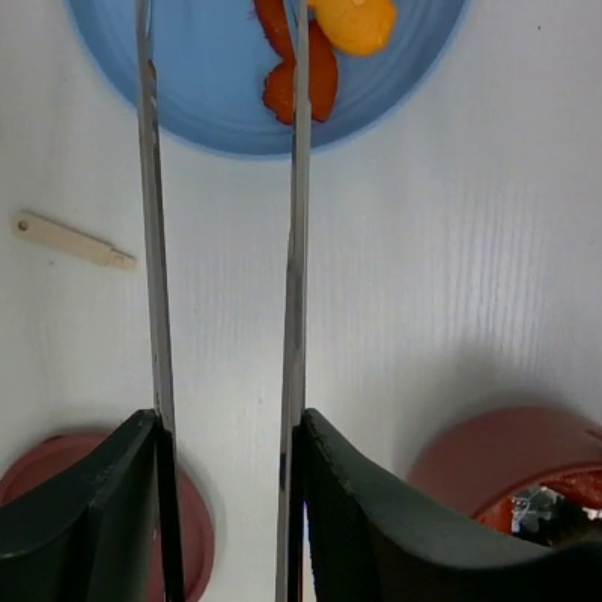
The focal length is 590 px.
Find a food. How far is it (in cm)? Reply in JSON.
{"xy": [357, 15], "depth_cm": 27.8}
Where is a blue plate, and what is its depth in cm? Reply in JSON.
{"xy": [212, 53], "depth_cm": 30.1}
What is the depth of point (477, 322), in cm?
33.2
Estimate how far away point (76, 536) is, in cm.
7.3
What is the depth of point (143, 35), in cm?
29.4
